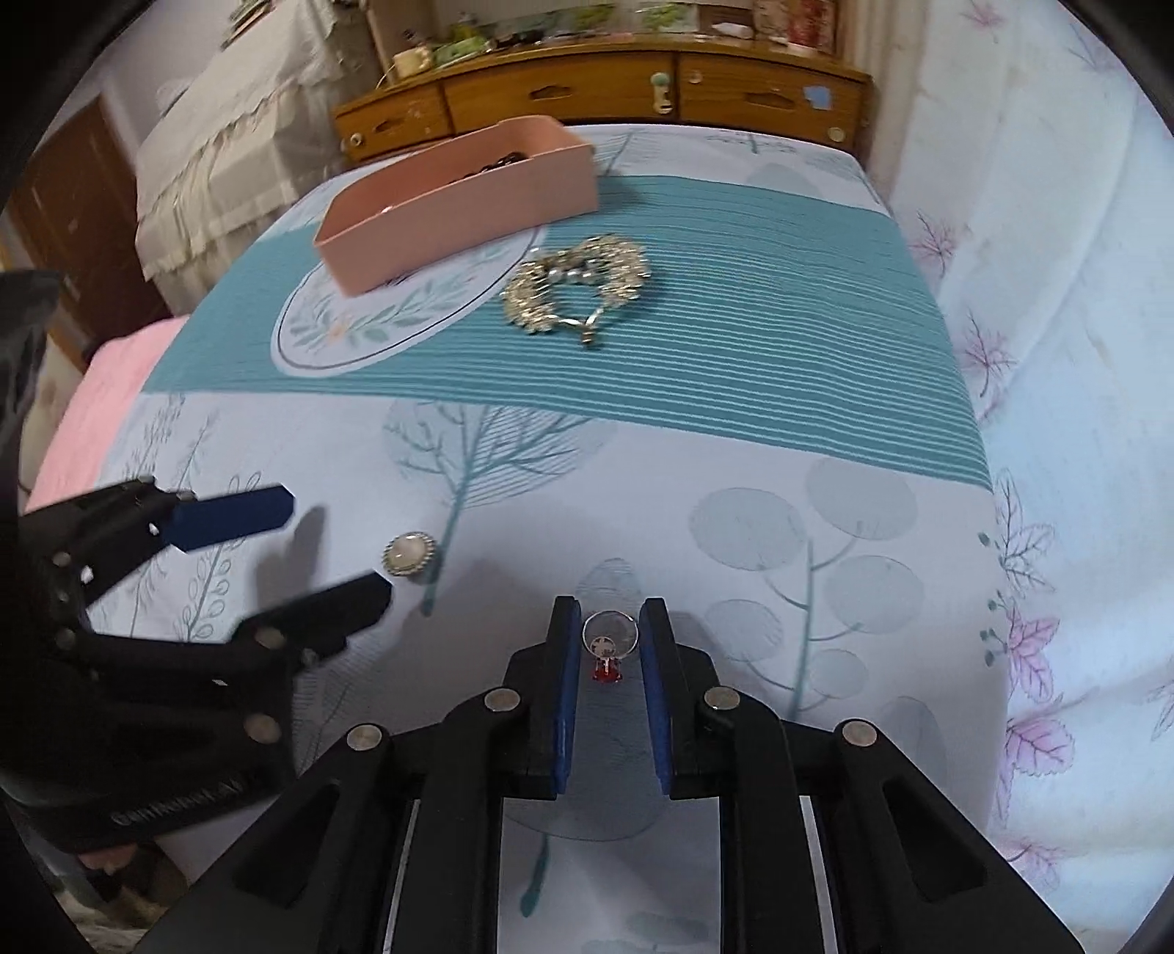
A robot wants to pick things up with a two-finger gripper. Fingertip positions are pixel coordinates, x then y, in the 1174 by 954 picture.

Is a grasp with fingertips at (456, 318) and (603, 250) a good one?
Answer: No

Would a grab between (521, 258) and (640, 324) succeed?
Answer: Yes

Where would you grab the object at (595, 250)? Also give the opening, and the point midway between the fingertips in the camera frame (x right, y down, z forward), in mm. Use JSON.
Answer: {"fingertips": [[485, 304], [666, 271]], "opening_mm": 90, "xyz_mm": [-15, -107, 199]}

